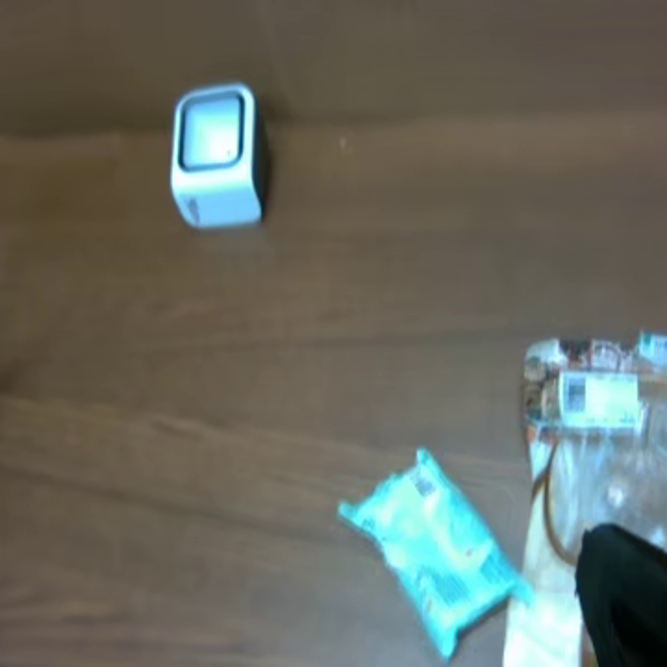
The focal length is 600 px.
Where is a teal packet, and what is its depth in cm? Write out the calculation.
Position in the image: (419, 519)
Endpoints: (386, 481), (480, 614)
Size in the image = sqrt((480 - 386)**2 + (614 - 481)**2) = 163 px
Physical size ~ 10.6 cm
Distance from the camera = focal length * physical size / size in the image = 600 * 10.6 / 163 = 39.0 cm
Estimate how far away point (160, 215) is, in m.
0.686
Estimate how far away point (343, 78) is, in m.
0.638
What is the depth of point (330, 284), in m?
0.571
